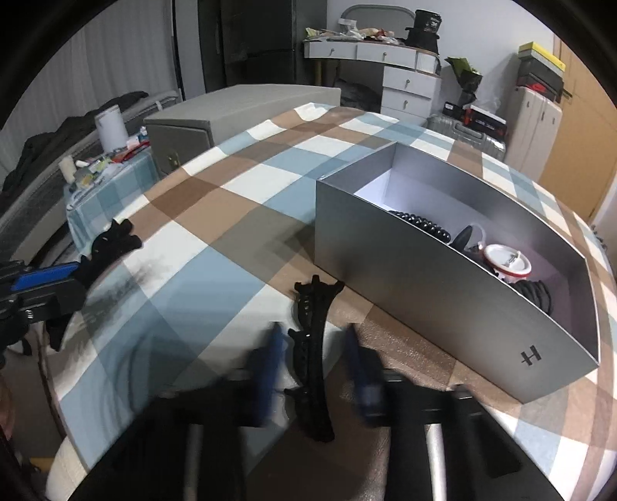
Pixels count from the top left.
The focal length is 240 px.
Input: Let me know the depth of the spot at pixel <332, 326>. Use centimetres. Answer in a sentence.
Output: The distance between the lens and the spot at pixel <332, 326> is 13.2 cm.
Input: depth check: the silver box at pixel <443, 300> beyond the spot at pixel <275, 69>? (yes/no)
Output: no
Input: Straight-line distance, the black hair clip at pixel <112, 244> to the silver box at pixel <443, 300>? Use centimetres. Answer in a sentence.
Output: Taking depth into account, the black hair clip at pixel <112, 244> and the silver box at pixel <443, 300> are 16.9 cm apart.
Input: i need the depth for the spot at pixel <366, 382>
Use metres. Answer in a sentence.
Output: From where the picture was taken, the spot at pixel <366, 382> is about 0.081 m away.
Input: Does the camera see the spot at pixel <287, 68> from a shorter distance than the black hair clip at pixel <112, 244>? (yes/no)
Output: no
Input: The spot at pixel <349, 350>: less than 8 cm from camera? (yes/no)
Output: no
